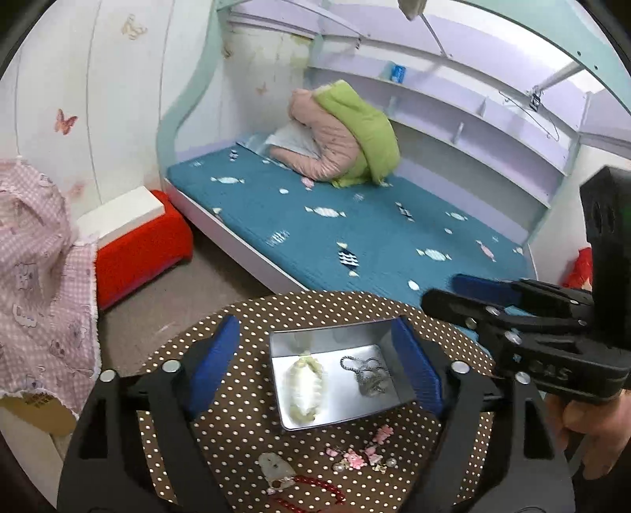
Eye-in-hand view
The grey metal tray at (x=316, y=339) vs the red stool at (x=141, y=244), which is nearer the lens? Use a full sentence.
Answer:
Of the grey metal tray at (x=316, y=339) and the red stool at (x=141, y=244), nearest the camera position is the grey metal tray.
Which is farther out, the round brown dotted table at (x=236, y=426) or the blue mattress at (x=355, y=229)? Use a full sentence.
Answer:
Between the round brown dotted table at (x=236, y=426) and the blue mattress at (x=355, y=229), the object deeper in the scene is the blue mattress.
Looking at this photo, what's the depth of the point at (x=326, y=111), in inches? Use a full sentence.
Answer:
The estimated depth of the point at (x=326, y=111) from the camera is 42.9 inches.
Need depth of the point at (x=394, y=287) from the camera. (Unit: inches) Use a full sentence.
Answer:
The photo places the point at (x=394, y=287) at a depth of 30.3 inches.
I need to know which is nearer the camera, the point at (x=245, y=304) or the point at (x=359, y=231). Use a full sentence.
Answer:
Between the point at (x=359, y=231) and the point at (x=245, y=304), the nearer to the camera turns out to be the point at (x=245, y=304).
Give the depth of the point at (x=245, y=346) relative to the camera. (Unit: inches) Use a full sentence.
Answer:
The distance between the camera and the point at (x=245, y=346) comes out to 10.3 inches.
Give me the range from the camera to the point at (x=368, y=246). (Unit: inches) Use a full sentence.
Answer:
In camera coordinates, the point at (x=368, y=246) has a depth of 36.0 inches.
